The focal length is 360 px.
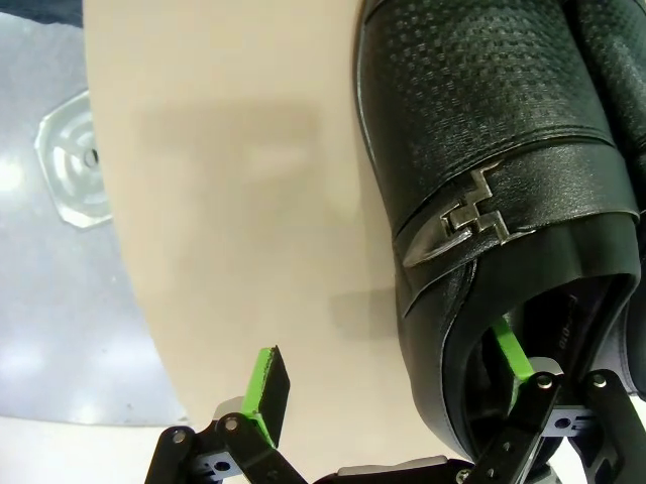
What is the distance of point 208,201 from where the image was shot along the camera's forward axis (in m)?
0.158

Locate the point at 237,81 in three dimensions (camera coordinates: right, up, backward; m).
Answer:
(-0.040, 0.076, -0.139)

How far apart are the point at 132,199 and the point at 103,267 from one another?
112.7 cm

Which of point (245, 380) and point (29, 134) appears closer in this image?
point (245, 380)

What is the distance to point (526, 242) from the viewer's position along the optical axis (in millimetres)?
89

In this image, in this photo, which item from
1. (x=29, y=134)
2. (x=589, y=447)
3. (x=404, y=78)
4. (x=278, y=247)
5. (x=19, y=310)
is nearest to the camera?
(x=589, y=447)

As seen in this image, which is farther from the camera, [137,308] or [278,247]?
[137,308]

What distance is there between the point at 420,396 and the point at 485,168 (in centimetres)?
8.6

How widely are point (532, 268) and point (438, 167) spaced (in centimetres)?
4.3

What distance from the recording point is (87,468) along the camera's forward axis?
1.403 metres

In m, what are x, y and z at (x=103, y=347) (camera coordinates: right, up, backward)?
(-0.867, -0.336, -1.179)

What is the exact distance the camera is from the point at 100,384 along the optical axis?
1250 mm

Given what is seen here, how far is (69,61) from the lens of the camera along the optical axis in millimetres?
779

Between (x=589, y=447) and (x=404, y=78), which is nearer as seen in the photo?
(x=589, y=447)

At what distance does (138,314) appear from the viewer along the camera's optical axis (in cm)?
113.7

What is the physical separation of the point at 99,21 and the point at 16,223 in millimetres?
1309

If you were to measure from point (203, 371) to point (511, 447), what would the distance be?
171 mm

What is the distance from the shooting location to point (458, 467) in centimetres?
7.2

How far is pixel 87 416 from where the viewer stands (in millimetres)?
1321

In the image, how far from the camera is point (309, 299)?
18.3cm

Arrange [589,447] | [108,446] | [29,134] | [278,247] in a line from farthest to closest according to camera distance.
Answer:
[108,446] → [29,134] → [278,247] → [589,447]

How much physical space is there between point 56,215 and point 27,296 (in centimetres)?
40.4

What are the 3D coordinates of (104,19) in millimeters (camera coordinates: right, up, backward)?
(-104, 110, -118)
